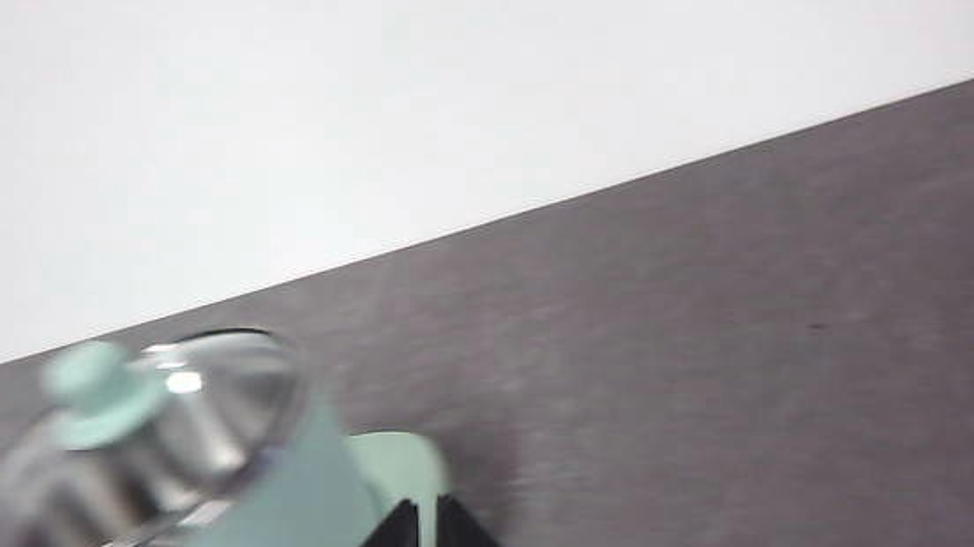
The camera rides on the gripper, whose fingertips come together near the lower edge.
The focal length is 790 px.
(1) Is the mint-green knob located on the left relative to the gripper in this image?
Solution: yes
(2) Is the lid located on the left relative to the gripper in this image?
Solution: yes
(3) What advance is still needed to bring the fingertips level with the lid?
Solution: approx. 0.192 metres
(4) What's the remaining forward stroke to the mint-green knob?
Solution: approx. 0.182 metres
